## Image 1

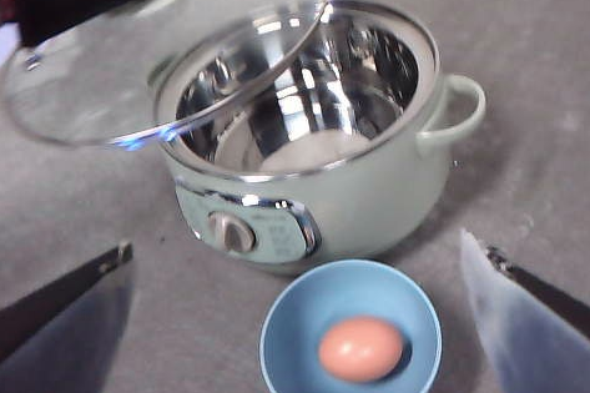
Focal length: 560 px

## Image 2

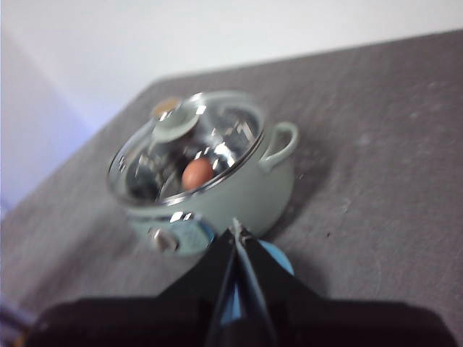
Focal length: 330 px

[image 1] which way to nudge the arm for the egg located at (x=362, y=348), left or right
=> To grasp the egg located at (x=362, y=348), the jaws have to slide right.
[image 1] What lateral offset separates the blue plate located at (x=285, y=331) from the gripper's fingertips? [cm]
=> The horizontal offset in the image from the tool tip to the blue plate located at (x=285, y=331) is 1.3 cm to the left.
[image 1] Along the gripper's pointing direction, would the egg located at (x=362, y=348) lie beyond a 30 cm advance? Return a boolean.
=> false
